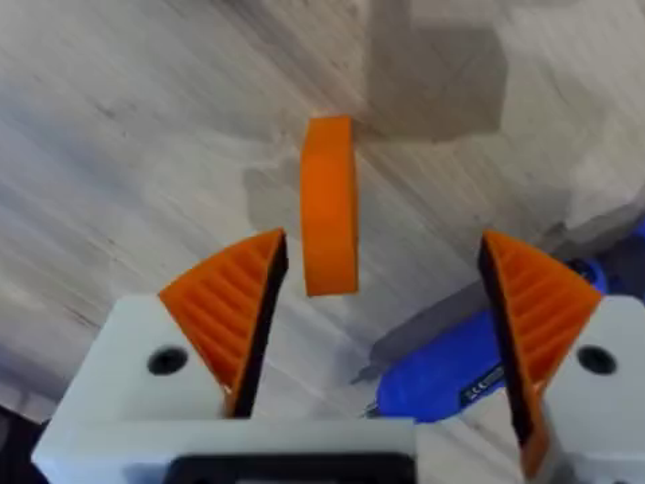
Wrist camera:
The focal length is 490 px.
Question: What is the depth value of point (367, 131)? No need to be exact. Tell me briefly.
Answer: It's roughly 24 cm from the lens.

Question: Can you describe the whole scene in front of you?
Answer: I'm looking down at a pale, wood-grained surface with an orange block standing or lying on it between my two gripper fingers. A blue tool with a dark label is partly hidden behind the finger on the right. The gripper itself is white with ribbed orange fingers, and several shadows fall across the surface.

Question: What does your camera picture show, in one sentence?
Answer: It shows my open white and orange gripper over a pale wooden surface with an orange block and a blue tool on it.

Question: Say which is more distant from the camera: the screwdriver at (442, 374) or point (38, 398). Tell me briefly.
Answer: Point (38, 398) is deeper.

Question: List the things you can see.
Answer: Orange block, blue tool, pale wooden surface, gripper fingers

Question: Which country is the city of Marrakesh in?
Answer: Marrakesh is in Morocco.

